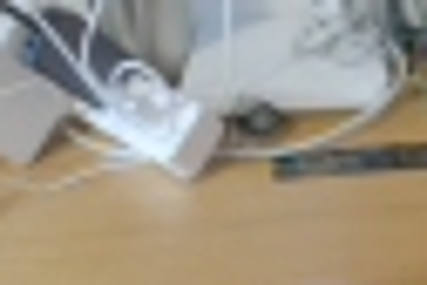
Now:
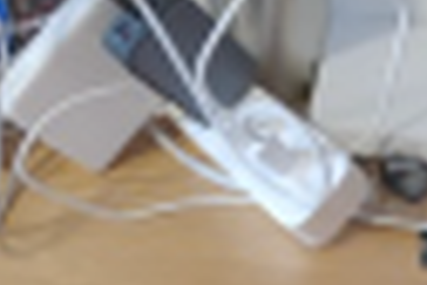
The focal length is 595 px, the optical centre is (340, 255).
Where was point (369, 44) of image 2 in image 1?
[228, 38]
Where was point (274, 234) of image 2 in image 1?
[161, 179]
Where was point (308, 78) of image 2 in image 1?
[179, 66]
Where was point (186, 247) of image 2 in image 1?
[95, 199]
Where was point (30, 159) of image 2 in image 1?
out of view
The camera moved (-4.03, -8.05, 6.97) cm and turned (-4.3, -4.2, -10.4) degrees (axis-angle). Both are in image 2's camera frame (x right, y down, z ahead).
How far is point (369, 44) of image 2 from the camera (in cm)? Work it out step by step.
Same point in image 1: (228, 38)
Lens distortion: too large to triangulate
Depth by eye ≈ 36.9 cm
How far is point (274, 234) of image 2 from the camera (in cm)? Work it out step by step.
Same point in image 1: (161, 179)
Lens distortion: too large to triangulate
Depth by eye ≈ 28.8 cm
